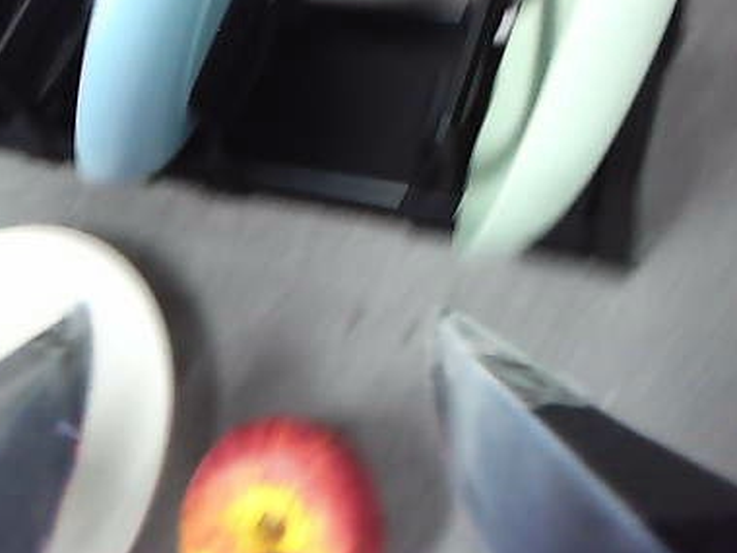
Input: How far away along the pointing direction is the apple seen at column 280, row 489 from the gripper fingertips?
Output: 117 millimeters.
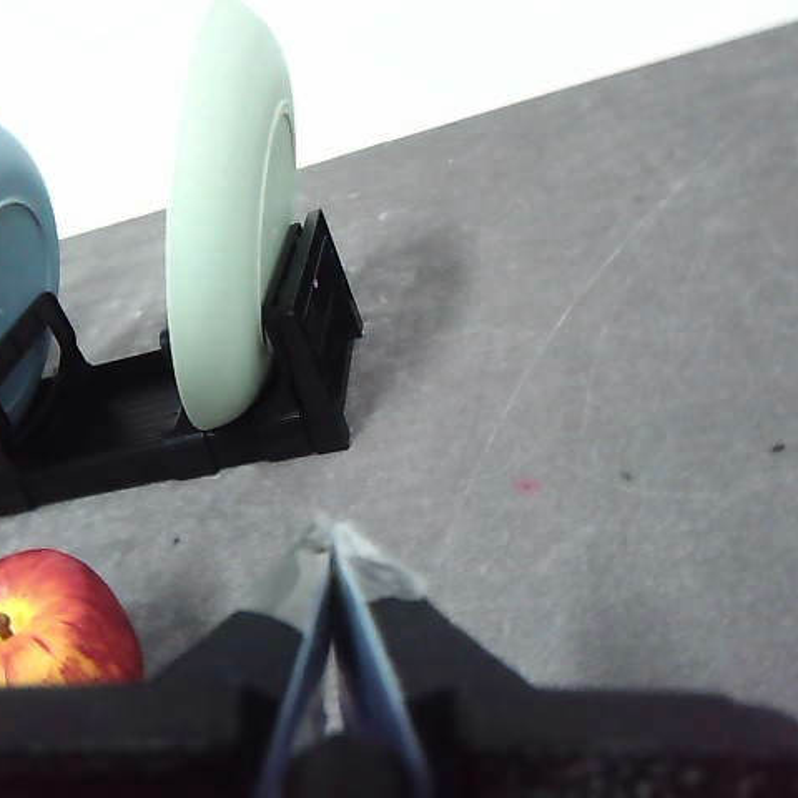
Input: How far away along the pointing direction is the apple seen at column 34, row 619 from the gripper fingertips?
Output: 86 millimeters.
